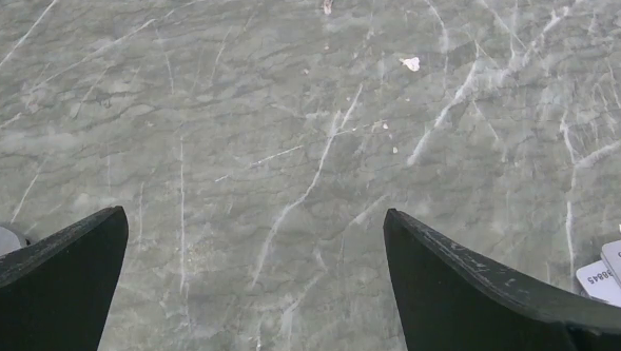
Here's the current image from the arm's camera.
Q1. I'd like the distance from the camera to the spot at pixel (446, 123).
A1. 25.7 centimetres

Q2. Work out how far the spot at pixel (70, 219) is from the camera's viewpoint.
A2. 23.6 centimetres

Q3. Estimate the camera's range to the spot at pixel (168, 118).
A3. 26.5 centimetres

